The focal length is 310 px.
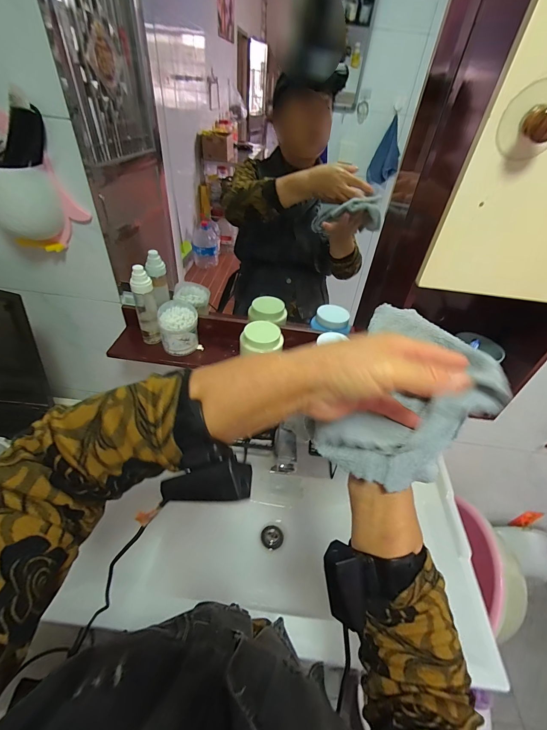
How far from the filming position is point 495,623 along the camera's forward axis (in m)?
0.677

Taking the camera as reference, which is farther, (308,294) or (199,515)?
(308,294)

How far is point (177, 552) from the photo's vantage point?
0.677m

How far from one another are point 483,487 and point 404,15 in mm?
1996

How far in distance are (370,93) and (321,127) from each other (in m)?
1.119

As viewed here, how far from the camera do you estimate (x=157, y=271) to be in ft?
2.005

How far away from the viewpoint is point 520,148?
300 mm

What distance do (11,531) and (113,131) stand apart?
6.000 ft

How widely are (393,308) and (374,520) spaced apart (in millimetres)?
218

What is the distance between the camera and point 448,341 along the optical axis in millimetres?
308

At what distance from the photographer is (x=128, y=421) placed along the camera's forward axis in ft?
0.768

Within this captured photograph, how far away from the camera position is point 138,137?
1661 millimetres

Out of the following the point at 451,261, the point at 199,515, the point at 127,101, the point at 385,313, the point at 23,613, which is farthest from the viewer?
the point at 127,101

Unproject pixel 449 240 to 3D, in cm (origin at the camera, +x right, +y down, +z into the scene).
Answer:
(20.5, -14.5, 36.5)

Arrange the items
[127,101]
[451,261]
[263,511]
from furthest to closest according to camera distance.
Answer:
[127,101] → [263,511] → [451,261]

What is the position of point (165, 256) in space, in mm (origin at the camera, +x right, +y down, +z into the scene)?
(-804, -799, 2320)

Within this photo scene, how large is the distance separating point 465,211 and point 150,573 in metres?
0.791

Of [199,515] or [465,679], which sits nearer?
[465,679]

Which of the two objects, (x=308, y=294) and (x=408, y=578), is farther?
(x=308, y=294)

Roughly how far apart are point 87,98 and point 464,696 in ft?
6.248

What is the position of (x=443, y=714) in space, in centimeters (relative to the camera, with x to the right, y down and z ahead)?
(13.9, 28.6, 25.7)

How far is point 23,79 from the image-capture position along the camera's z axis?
1.644 feet

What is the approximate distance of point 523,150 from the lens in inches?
11.83
